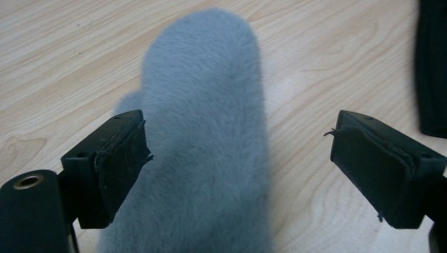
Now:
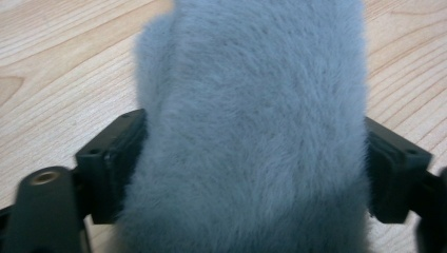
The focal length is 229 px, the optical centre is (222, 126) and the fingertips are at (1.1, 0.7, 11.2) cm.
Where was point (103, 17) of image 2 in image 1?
[102, 91]
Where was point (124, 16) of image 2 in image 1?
[116, 89]
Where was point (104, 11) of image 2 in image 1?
[102, 86]
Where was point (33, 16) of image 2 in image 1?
[53, 94]
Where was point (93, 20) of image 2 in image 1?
[94, 94]
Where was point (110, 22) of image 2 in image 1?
[106, 94]
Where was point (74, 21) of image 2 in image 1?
[81, 96]
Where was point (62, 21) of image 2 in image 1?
[73, 96]
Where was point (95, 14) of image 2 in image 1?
[96, 89]
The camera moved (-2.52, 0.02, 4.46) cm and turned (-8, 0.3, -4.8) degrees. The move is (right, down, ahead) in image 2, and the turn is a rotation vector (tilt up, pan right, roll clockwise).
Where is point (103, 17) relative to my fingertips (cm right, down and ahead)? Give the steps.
Same point in image 1: (102, 91)
Lens distortion: small
With the camera's turn undone = (102, 91) rotated by (8, -0.3, 4.8) degrees = (101, 47)
Parallax in y = 47 − 17 = 30 px
Pixels from centre = 47 − 126 = -79 px
Depth = (focal length × move down − pixels from centre × move ahead) ÷ parallax = (229 × 0.02 − (-79) × 4.46) ÷ 30 = (4.58 − (-352.34)) ÷ 30 = 356.92 ÷ 30 = 11.9 cm
Right of the camera = (x − centre x) × depth ÷ focal length = (103 − 222) × 11.9 ÷ 229 = -6.2 cm
Down from the camera = (y − centre y) × depth ÷ focal length = (17 − 126) × 11.9 ÷ 229 = -5.7 cm
Offset = (right, down, depth) − fingertips = (-6.2, -5.7, 11.9) − (1.1, 0.7, 11.2) = (-7.3, -6.4, 0.7) cm
Would the fingertips close on that exact spot? no
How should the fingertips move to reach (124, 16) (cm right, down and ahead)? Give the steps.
Same point in image 1: (116, 89)
Lens distortion: small
With the camera's turn undone = (116, 89) rotated by (8, -0.3, 4.8) degrees = (116, 46)
Parallax in y = 46 − 16 = 30 px
Pixels from centre = 46 − 126 = -80 px
Depth = (focal length × move down − pixels from centre × move ahead) ÷ parallax = (229 × 0.02 − (-80) × 4.46) ÷ 30 = (4.58 − (-356.8)) ÷ 30 = 361.38 ÷ 30 = 12.0 cm
Right of the camera = (x − centre x) × depth ÷ focal length = (124 − 222) × 12.0 ÷ 229 = -5.1 cm
Down from the camera = (y − centre y) × depth ÷ focal length = (16 − 126) × 12.0 ÷ 229 = -5.8 cm
Offset = (right, down, depth) − fingertips = (-5.1, -5.8, 12.0) − (1.1, 0.7, 11.2) = (-6.2, -6.5, 0.8) cm
Would the fingertips close on that exact spot? no
